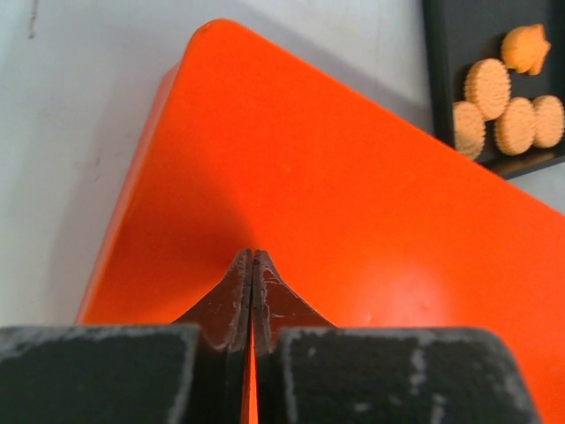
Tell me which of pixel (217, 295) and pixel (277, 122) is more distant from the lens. The farther one is pixel (277, 122).
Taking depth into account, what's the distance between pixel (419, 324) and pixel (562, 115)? About 31 centimetres.
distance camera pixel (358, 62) 26 centimetres, roughly.
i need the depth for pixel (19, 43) 16 centimetres from the camera.
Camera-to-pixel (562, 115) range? Close to 37 centimetres.
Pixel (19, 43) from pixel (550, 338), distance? That's roughly 32 centimetres.
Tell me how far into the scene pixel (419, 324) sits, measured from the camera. It's 19 centimetres away.
